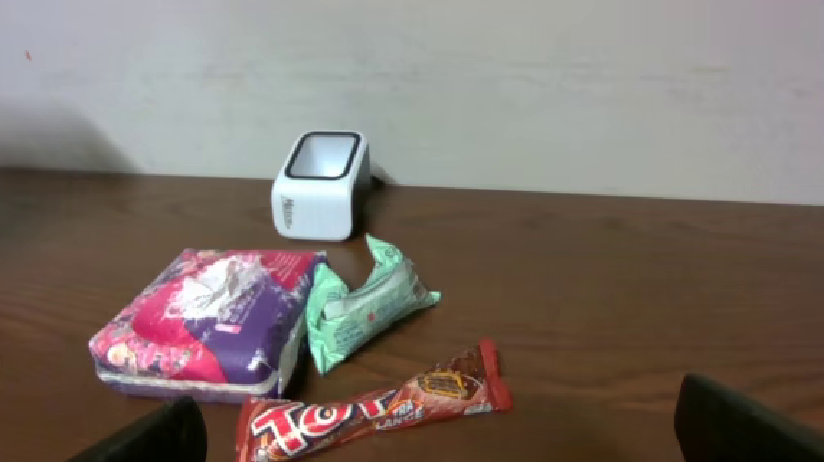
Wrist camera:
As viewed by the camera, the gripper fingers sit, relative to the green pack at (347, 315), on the right.
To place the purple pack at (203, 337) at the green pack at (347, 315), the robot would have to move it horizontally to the right in the image.
